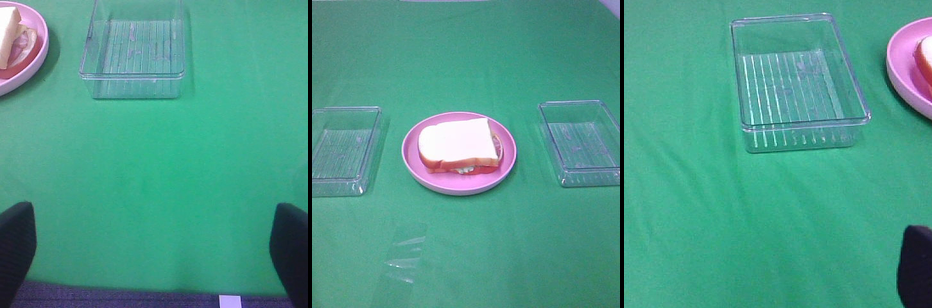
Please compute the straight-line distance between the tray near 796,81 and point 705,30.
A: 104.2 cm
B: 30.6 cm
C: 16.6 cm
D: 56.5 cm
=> C: 16.6 cm
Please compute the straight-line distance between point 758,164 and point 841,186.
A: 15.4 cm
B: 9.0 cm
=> B: 9.0 cm
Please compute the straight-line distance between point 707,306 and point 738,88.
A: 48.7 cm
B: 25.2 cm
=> B: 25.2 cm
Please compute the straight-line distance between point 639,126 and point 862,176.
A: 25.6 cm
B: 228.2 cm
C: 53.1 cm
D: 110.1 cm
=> A: 25.6 cm
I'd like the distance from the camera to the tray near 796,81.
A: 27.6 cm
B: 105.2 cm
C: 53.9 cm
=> C: 53.9 cm
